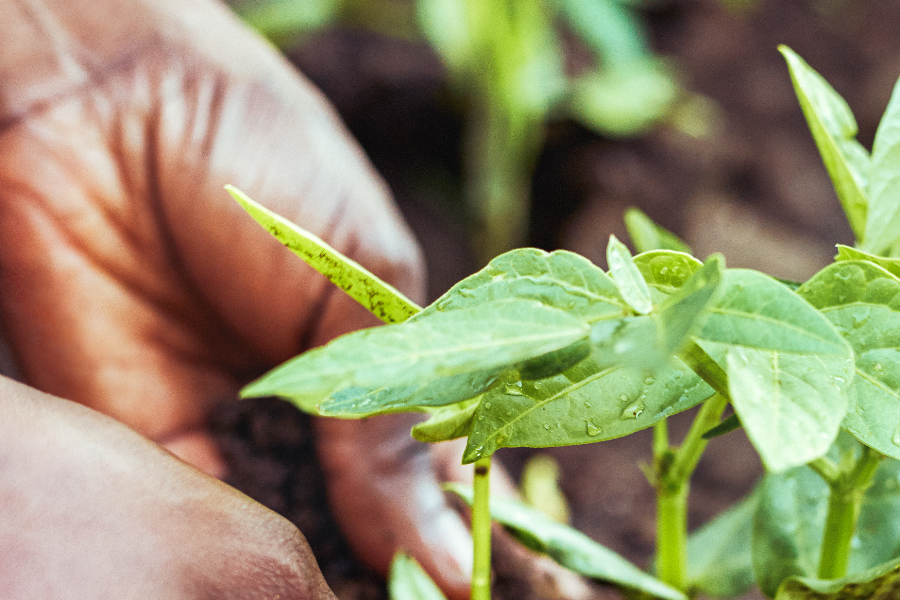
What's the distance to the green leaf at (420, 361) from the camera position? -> Looks like 0.285 metres.
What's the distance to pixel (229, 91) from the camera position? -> Looks like 0.437 metres.
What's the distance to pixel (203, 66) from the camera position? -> Looks like 0.441 metres.
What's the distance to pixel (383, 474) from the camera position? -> Looks like 0.410 metres.
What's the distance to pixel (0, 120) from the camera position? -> Looks like 0.443 metres.
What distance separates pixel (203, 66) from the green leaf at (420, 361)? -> About 0.190 metres.
